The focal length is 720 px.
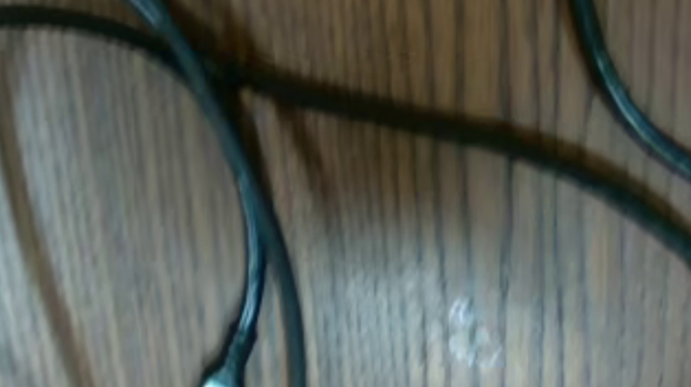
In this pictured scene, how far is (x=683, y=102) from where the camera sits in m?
0.16

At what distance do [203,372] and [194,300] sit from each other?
0.062 ft

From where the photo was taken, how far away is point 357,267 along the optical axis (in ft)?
0.54

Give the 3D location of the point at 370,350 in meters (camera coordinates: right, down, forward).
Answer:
(0.006, 0.037, 0.169)

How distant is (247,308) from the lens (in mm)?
164

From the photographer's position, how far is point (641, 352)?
0.17 meters

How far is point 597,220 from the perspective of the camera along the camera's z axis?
164mm

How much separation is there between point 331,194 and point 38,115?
67mm

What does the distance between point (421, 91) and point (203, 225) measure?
0.184 ft

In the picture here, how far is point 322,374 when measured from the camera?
170 mm

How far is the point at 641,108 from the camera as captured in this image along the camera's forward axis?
0.16 metres

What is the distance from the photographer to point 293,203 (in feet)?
0.52

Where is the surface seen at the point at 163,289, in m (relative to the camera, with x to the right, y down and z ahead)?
(-0.043, 0.022, 0.163)

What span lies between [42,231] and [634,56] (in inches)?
5.28

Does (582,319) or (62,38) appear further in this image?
(582,319)

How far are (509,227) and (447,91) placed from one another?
3.4 cm

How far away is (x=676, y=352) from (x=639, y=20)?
77mm

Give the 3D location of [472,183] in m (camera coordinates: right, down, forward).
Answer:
(0.027, -0.002, 0.160)

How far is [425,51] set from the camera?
6.03 inches
